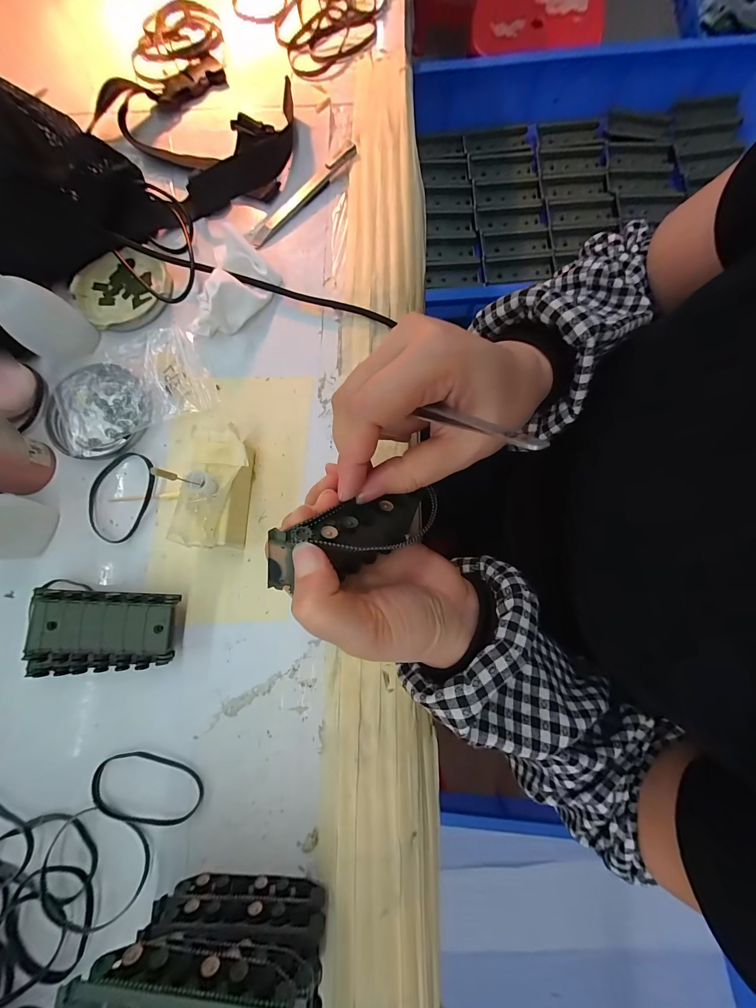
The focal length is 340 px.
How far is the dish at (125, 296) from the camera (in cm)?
29.0
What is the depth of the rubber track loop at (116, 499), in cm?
26.1
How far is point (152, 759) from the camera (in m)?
0.221
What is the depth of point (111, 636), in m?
0.214
